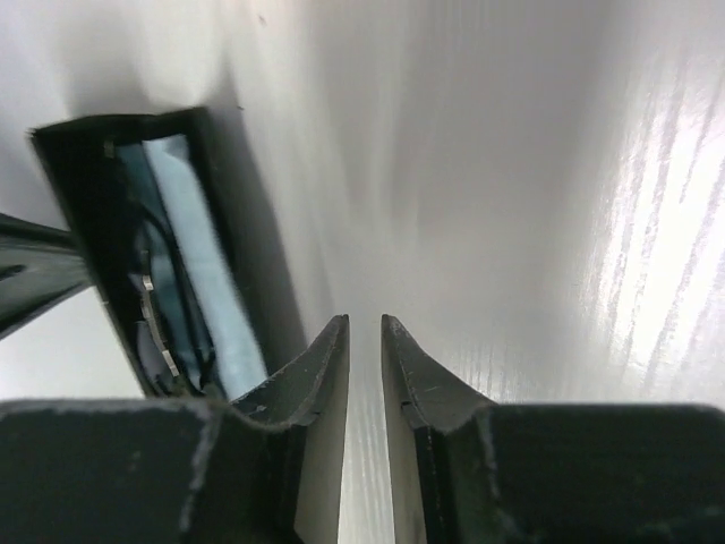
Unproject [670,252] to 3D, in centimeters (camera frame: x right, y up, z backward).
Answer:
(9.9, 0.5, -14.1)

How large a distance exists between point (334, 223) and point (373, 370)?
0.073 metres

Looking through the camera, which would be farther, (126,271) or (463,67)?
(126,271)

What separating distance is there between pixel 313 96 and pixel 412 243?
6.8 cm

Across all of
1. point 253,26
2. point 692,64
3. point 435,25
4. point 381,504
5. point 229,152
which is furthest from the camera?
point 381,504

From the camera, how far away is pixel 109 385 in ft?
1.053

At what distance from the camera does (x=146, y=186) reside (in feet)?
0.643

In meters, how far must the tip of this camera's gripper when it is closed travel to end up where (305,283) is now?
0.064

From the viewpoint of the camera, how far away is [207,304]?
21.4 centimetres

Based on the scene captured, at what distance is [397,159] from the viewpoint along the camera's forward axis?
167 mm

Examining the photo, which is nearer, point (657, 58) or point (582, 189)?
point (657, 58)

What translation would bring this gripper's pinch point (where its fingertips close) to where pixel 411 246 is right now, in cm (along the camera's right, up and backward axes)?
(2.0, 2.5, -2.9)

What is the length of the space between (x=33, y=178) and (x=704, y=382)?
347 mm

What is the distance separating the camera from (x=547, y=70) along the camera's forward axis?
5.32 inches

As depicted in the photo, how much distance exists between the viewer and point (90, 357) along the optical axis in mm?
316

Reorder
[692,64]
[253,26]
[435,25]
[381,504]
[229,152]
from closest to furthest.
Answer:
[692,64], [435,25], [253,26], [229,152], [381,504]

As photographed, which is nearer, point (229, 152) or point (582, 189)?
point (582, 189)

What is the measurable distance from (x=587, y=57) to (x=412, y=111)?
0.056m

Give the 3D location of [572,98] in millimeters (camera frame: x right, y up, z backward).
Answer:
(64, 51, -135)

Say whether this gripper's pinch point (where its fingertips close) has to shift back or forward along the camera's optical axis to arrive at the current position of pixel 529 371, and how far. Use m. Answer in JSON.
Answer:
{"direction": "forward", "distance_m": 0.029}

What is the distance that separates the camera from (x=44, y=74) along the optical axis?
0.744 feet

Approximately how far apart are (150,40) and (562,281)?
7.70 inches

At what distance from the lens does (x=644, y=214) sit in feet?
0.459

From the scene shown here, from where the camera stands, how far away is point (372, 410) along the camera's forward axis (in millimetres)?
224

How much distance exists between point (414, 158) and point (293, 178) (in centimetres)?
5.4

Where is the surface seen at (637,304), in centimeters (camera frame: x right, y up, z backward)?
(9.4, -1.3, -15.1)

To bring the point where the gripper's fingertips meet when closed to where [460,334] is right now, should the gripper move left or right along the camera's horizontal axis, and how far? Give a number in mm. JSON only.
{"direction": "right", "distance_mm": 42}
